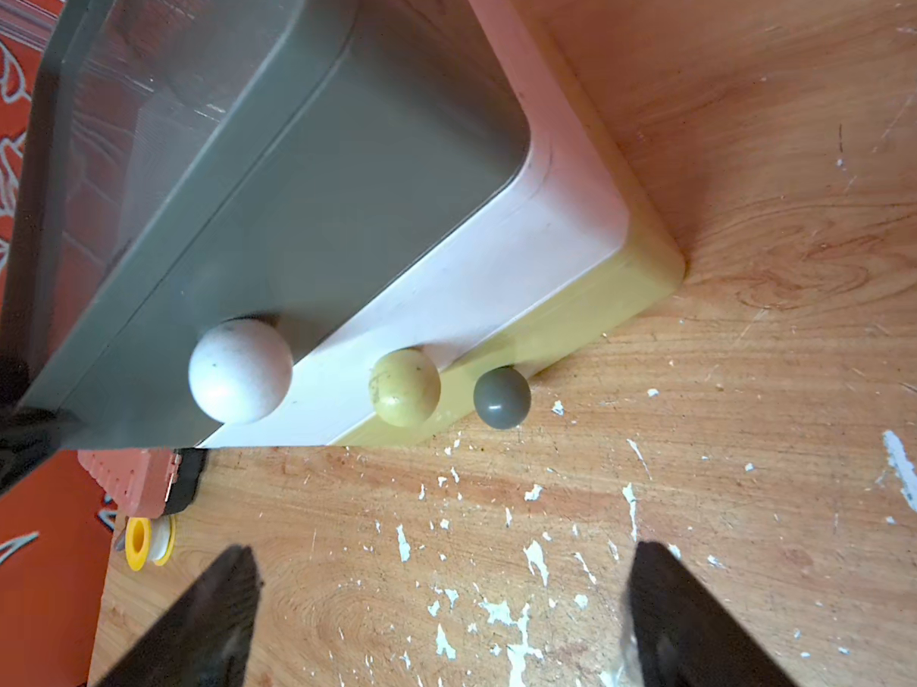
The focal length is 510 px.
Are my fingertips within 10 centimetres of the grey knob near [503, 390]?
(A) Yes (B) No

(B)

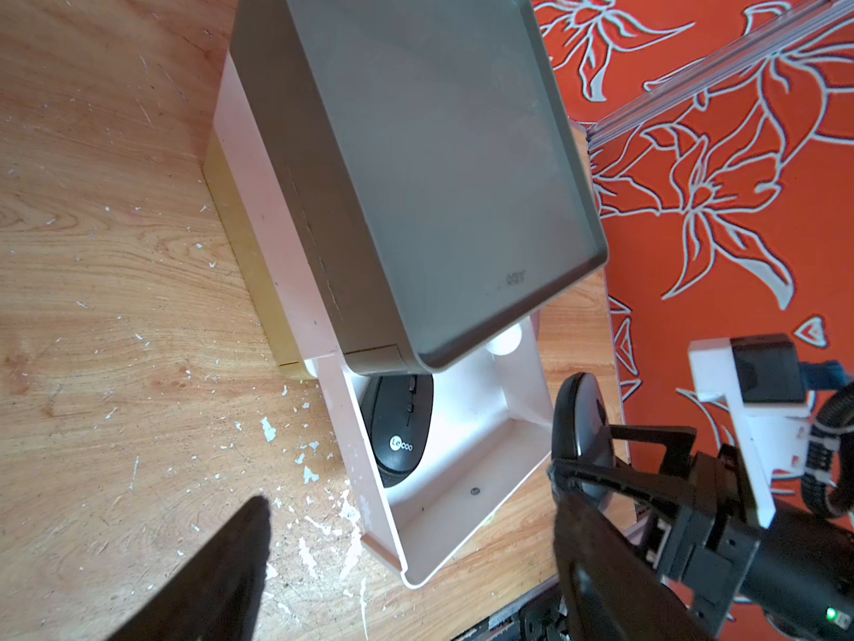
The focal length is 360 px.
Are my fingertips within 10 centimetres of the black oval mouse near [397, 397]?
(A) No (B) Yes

(A)

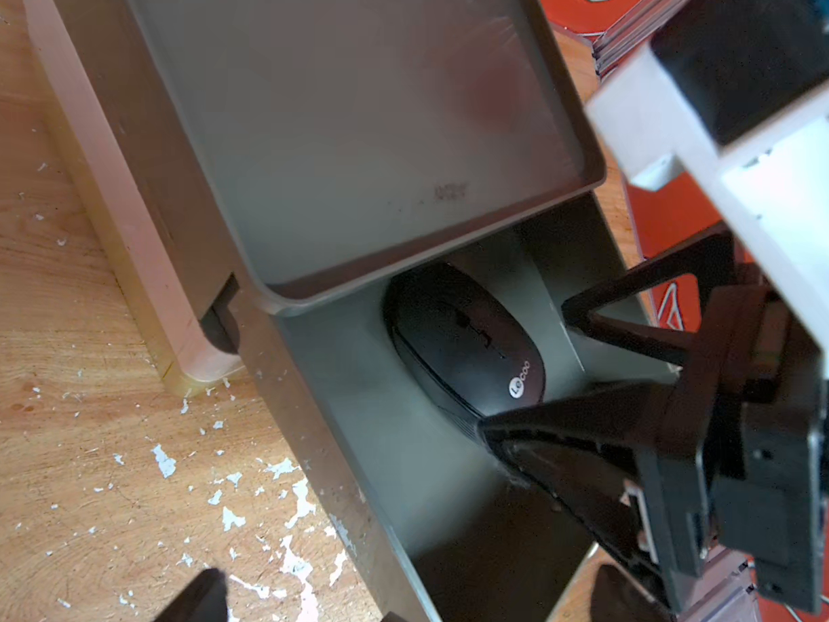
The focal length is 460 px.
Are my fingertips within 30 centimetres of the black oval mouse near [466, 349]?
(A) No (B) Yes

(B)

